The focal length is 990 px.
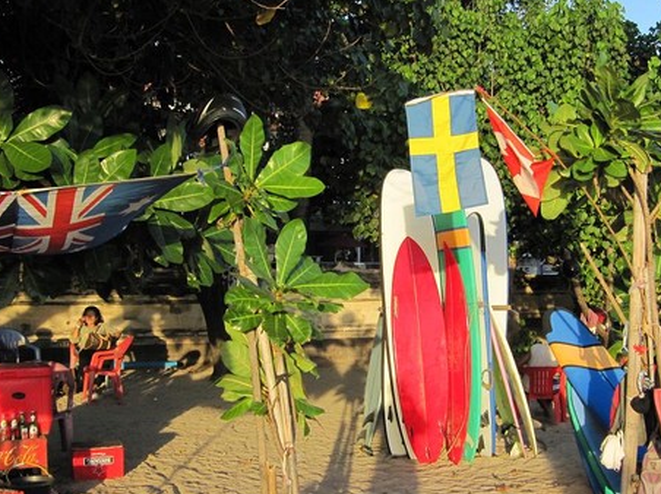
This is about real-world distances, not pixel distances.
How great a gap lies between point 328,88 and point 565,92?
21.4ft

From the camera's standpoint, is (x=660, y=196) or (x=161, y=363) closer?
(x=660, y=196)

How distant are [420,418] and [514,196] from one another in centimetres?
796

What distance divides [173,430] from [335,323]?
707cm

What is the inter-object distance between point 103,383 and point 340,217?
4.64m

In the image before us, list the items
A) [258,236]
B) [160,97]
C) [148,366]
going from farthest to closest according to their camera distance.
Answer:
[148,366] → [160,97] → [258,236]

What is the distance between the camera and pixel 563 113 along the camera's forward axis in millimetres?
6280

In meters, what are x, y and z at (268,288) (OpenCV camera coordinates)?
(-0.29, 0.19, 4.61)

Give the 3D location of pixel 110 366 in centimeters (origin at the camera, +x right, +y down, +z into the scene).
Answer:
(-312, 169, 1414)

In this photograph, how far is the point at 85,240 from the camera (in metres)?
6.19

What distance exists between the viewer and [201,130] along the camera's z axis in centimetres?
749

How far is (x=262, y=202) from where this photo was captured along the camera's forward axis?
15.7ft

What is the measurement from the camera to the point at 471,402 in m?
8.76

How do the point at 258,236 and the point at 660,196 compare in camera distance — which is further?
the point at 660,196

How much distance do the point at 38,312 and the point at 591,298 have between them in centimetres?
910

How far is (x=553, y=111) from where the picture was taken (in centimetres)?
646

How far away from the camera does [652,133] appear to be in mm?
6228

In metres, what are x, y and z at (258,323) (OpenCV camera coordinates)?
(-0.33, 0.35, 4.46)

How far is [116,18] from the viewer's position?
878cm

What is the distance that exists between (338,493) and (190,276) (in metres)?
2.33

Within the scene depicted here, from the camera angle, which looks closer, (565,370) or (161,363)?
(565,370)

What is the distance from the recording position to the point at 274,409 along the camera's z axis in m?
4.67

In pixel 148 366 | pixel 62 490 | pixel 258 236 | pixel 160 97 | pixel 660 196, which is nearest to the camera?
pixel 258 236
